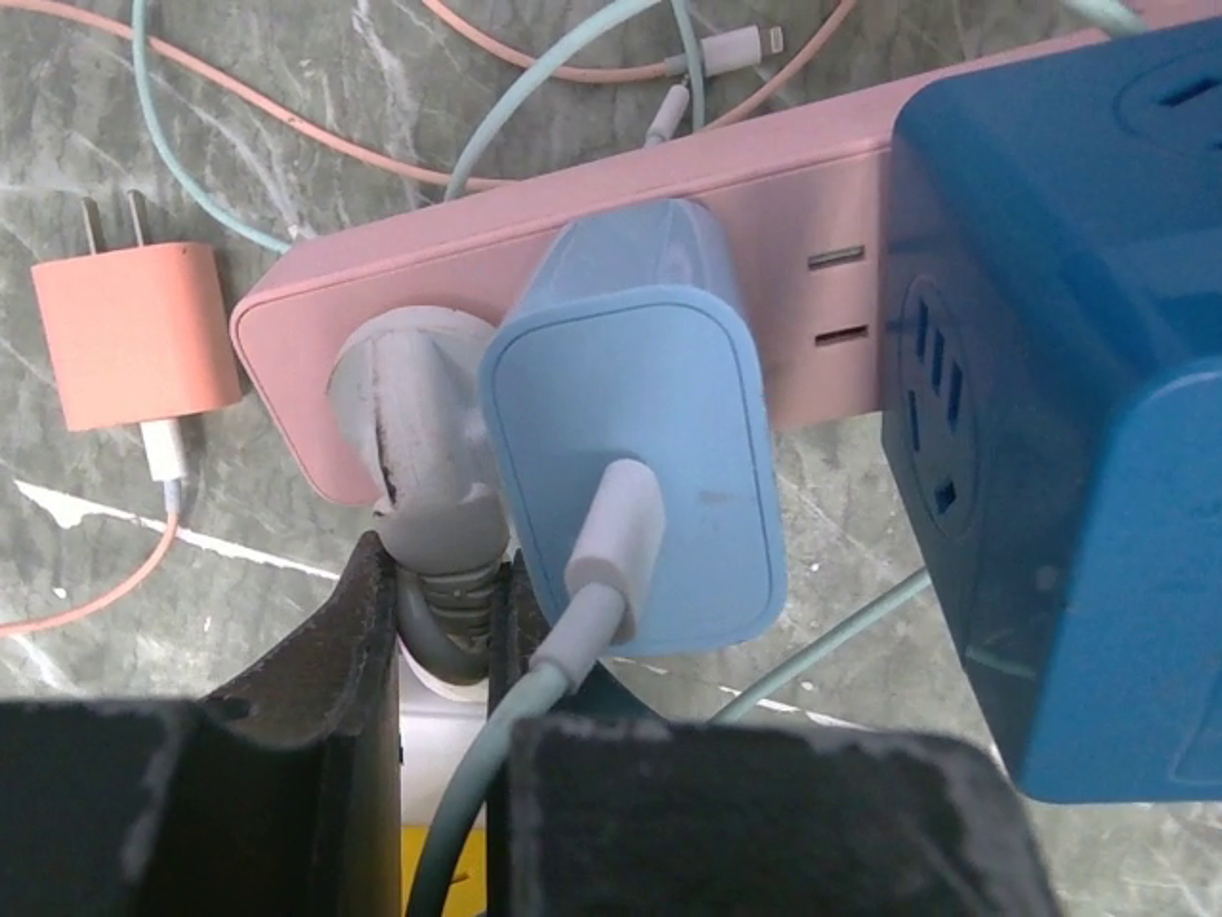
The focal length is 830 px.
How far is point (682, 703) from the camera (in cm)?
24.4
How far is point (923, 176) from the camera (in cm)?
9.1
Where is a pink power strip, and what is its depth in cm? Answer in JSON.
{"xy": [781, 172], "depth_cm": 10.8}
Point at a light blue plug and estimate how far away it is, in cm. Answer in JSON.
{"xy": [619, 367], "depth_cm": 8.5}
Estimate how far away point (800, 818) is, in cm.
3.2
